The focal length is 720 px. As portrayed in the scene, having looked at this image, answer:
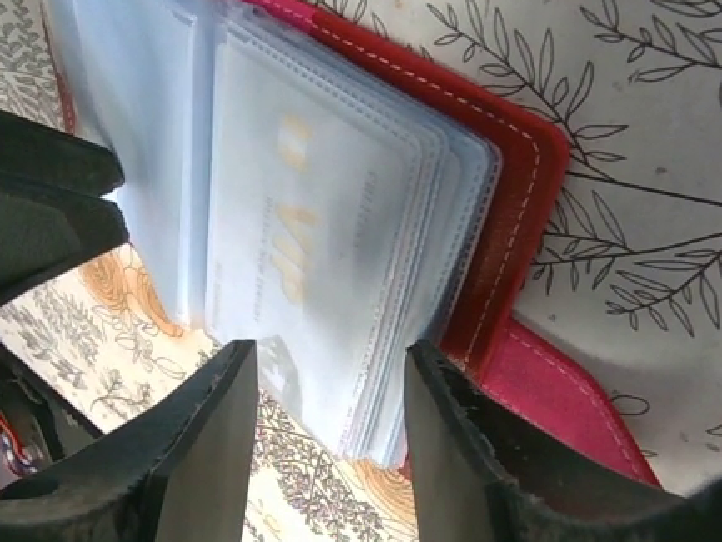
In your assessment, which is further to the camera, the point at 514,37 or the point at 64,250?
the point at 64,250

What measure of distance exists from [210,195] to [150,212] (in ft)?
0.120

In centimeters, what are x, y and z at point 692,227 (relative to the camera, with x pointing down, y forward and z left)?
(-0.7, 11.1, -5.0)

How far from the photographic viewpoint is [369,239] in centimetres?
14.4

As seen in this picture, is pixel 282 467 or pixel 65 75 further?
pixel 282 467

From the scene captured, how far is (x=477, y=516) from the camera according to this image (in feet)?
0.243

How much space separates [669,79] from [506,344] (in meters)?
0.059

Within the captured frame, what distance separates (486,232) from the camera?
0.433 ft

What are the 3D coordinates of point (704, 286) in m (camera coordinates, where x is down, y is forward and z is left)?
(0.002, 0.114, -0.053)

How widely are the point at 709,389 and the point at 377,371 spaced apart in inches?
2.61

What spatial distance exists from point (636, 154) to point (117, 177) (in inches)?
6.01

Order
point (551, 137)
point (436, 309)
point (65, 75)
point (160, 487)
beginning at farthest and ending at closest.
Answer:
point (65, 75), point (436, 309), point (551, 137), point (160, 487)

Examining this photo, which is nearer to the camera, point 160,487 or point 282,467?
point 160,487

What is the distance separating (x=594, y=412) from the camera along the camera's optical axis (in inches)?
5.31

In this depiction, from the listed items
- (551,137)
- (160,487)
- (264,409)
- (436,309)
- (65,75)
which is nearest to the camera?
(160,487)

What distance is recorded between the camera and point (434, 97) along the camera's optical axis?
0.128 meters

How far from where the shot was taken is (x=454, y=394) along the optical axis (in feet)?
0.360

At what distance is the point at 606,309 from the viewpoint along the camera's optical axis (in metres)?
0.128

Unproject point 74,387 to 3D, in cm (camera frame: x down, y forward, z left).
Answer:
(5.9, 36.0, 14.6)

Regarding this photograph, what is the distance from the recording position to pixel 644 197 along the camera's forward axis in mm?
114

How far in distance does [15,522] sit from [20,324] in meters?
0.370

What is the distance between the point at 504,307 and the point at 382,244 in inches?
1.04

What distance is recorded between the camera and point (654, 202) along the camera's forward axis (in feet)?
0.372
